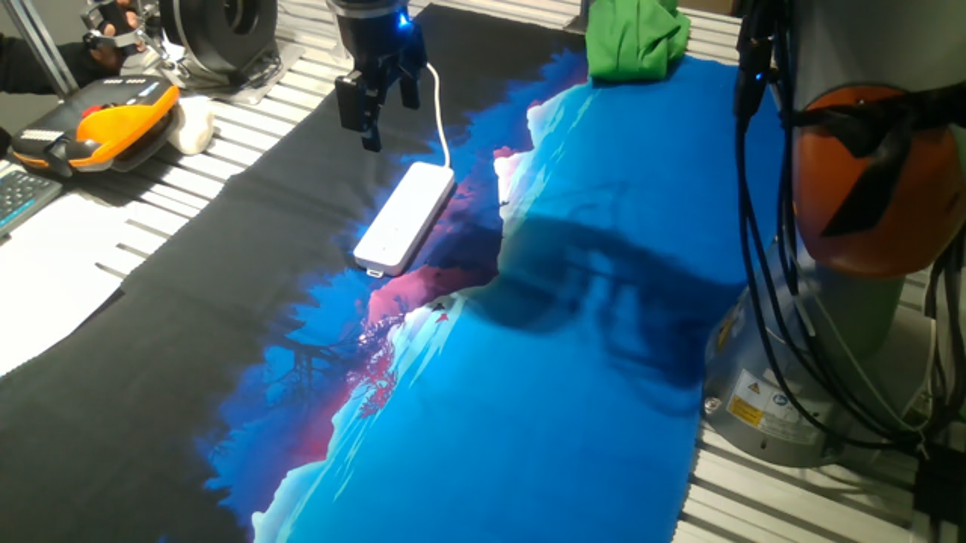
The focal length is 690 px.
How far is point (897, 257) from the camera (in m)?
0.49
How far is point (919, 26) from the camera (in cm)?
43.6
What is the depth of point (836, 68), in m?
0.47
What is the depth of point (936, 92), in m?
0.45
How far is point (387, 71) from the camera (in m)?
0.75
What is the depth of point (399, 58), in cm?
76.6
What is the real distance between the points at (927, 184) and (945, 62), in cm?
7.8
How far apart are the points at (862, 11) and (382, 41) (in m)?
0.44
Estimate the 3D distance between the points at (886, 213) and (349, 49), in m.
0.52
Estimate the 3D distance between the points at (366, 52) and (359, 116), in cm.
6.7
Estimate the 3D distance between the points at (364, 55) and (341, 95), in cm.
4.8
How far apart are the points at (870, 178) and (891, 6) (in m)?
0.11
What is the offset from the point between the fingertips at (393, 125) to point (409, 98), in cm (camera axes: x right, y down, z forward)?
1.8, -3.6, 1.5
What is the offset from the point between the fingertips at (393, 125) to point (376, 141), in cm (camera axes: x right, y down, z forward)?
-1.3, 2.6, -4.4
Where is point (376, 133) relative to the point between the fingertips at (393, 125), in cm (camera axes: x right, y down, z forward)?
-1.2, 1.9, -4.9
